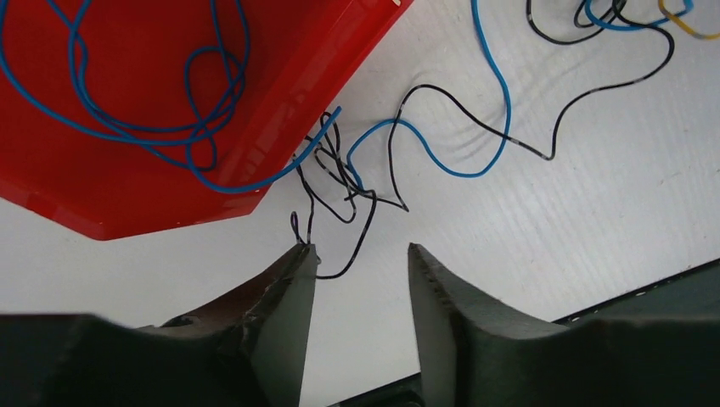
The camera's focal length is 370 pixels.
Q: Determine whether point [92, 141] is located at a distance greater than 30cm from the camera. (Y/N)
A: N
Q: Is the distance from the camera to point [571, 286] smaller than the distance from the camera to point [141, 81]? (Y/N)
A: N
Q: Please report the distance between the lens and point [610, 60]. In centimeters, please. Round it.
A: 16cm
